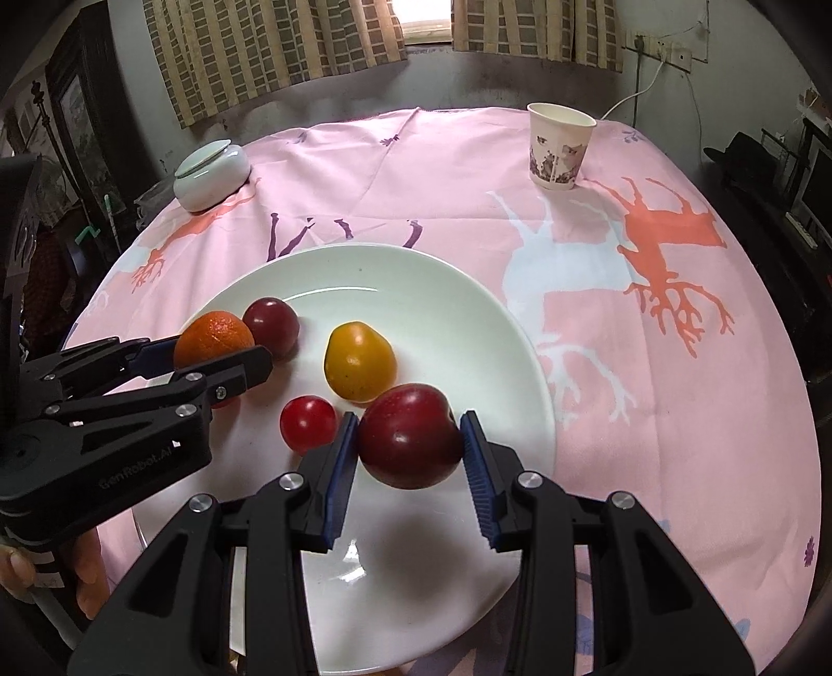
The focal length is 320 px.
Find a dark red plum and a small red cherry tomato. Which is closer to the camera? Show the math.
Dark red plum: at (408, 440), depth: about 10.4 cm
Small red cherry tomato: at (308, 423), depth: about 14.6 cm
Compare the depths: 10.4 < 14.6
Answer: dark red plum
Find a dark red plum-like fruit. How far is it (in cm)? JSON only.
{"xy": [272, 325], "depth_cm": 18.1}
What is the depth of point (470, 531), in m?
0.13
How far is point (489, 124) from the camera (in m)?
0.40
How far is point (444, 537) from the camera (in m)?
0.13
